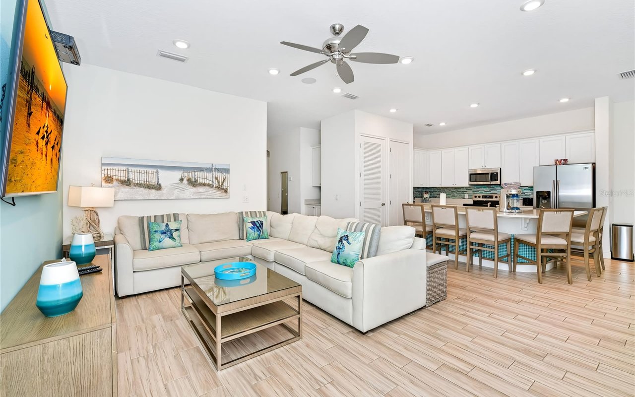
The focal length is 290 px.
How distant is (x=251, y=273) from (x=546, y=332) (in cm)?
267

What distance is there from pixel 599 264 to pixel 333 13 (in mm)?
4849

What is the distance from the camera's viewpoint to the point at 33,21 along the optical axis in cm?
134

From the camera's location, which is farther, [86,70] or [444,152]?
[444,152]

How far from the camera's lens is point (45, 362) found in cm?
111

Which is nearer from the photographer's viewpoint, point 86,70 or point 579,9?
point 579,9

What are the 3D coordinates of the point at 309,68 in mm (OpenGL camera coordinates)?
(-83, 1328, -2982)

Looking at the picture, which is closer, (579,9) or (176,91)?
(579,9)

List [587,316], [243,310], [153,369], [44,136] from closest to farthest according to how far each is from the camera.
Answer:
[44,136] → [153,369] → [243,310] → [587,316]

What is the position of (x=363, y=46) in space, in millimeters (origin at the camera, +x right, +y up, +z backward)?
(495, 1639, -3154)

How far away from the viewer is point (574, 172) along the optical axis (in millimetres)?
5309

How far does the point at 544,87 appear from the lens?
4434 mm

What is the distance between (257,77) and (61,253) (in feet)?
9.95

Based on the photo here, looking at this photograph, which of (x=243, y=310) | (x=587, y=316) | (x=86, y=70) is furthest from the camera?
(x=86, y=70)

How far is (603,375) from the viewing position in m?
1.98

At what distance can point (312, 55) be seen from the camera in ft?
11.1

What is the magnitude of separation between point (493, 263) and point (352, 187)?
2633 mm

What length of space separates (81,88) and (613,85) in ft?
24.3

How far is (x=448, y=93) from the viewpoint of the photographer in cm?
470

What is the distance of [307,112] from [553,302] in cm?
481

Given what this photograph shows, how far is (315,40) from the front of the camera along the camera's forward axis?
304 centimetres

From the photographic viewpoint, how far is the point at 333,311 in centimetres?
276

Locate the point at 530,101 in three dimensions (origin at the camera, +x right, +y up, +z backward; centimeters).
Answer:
(374, 170, -514)
